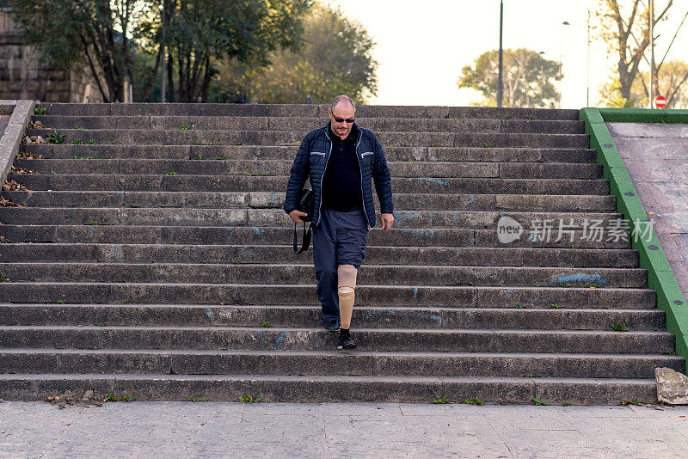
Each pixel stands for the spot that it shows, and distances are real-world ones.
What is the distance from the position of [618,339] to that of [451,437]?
2.27 meters

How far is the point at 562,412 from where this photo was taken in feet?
18.6

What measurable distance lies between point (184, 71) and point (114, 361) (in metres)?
23.8

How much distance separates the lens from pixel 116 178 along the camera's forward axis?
8711mm

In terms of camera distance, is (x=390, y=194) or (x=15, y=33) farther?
(x=15, y=33)

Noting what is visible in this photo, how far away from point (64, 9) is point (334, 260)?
635 inches

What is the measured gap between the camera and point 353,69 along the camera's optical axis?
143 feet

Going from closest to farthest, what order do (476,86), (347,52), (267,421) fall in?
(267,421) < (347,52) < (476,86)

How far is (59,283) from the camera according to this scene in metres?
7.00

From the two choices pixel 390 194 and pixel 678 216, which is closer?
pixel 390 194

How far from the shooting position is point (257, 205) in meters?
8.41

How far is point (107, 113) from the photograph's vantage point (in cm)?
1058

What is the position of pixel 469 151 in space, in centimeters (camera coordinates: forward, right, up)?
(942, 155, 96)

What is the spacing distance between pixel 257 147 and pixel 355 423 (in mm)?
4920

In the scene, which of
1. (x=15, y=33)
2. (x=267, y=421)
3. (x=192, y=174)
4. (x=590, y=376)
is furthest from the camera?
(x=15, y=33)

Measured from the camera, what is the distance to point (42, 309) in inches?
259

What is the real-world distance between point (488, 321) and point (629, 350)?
1.18m

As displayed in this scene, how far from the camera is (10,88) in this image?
941 inches

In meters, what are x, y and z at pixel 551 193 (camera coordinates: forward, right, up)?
(8.74, 2.38, 0.41)

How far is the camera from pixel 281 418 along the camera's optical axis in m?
5.34

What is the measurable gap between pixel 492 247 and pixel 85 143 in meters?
5.25

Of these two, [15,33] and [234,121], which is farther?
[15,33]

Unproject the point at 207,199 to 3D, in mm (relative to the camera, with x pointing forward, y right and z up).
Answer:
(8453, -1508, 328)
